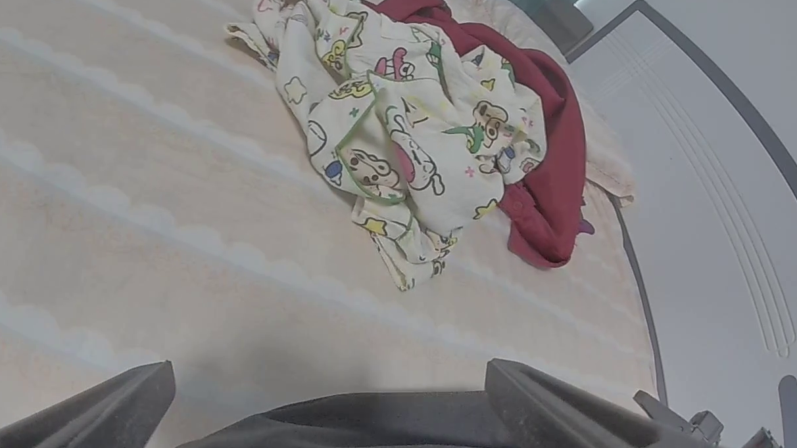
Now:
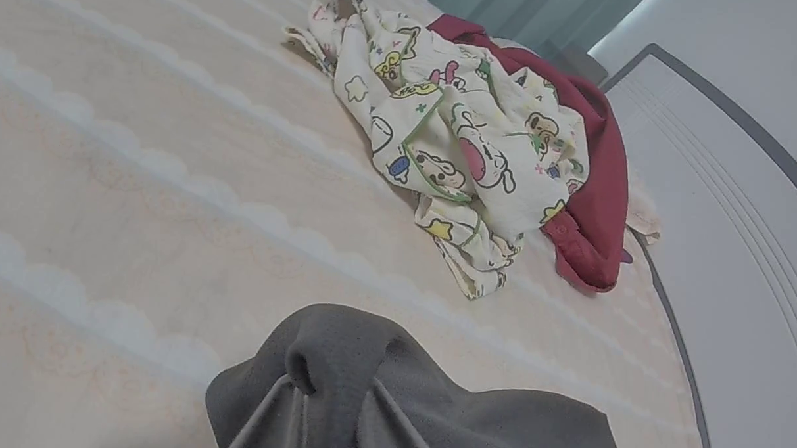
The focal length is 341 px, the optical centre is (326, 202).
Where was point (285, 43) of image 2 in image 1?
[229, 41]
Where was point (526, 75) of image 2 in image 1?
[483, 53]
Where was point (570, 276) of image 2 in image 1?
[523, 251]
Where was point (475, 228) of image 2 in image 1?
[407, 226]
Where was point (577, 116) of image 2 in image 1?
[534, 97]
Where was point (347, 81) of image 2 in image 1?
[286, 83]
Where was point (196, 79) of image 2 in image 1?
[136, 101]
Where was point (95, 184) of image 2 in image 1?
[53, 229]
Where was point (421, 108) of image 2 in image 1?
[354, 113]
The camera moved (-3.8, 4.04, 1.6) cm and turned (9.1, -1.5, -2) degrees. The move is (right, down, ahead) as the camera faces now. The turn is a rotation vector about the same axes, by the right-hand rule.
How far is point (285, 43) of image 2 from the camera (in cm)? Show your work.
In image 1: (229, 41)
Lens distortion: too large to triangulate
Estimated depth ~ 28.9 cm
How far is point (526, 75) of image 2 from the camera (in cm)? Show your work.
In image 1: (483, 53)
Lens distortion: too large to triangulate
Estimated depth ~ 32.8 cm
